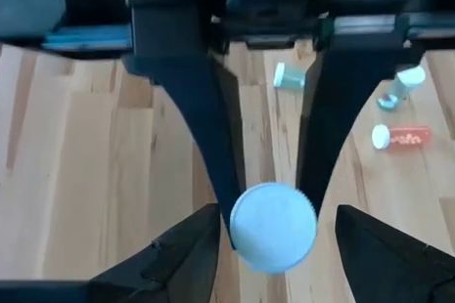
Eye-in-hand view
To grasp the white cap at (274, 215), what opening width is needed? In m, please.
0.026 m
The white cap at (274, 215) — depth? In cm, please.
9.5 cm
